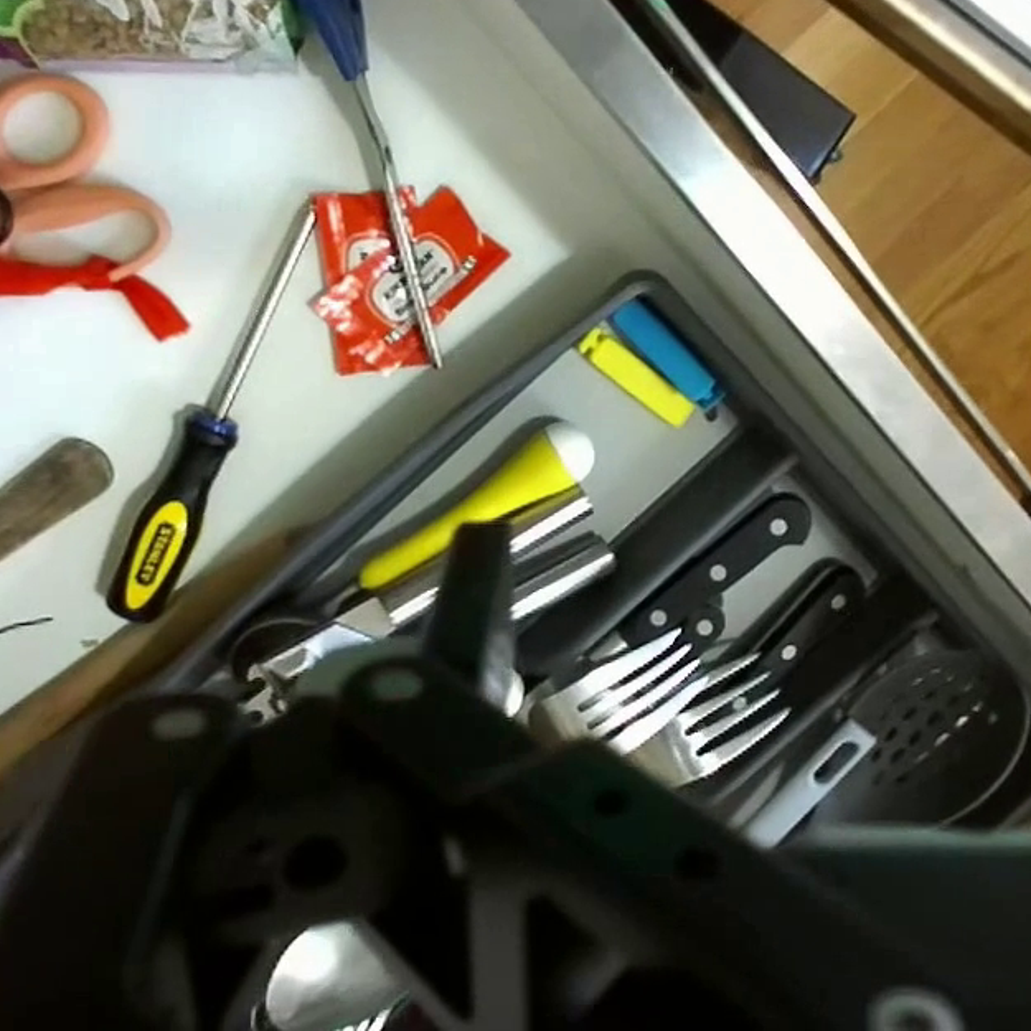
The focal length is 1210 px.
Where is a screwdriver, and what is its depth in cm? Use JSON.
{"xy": [172, 517], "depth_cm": 50.5}
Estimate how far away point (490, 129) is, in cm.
50.4
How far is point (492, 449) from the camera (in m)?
0.526
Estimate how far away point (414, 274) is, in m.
0.504
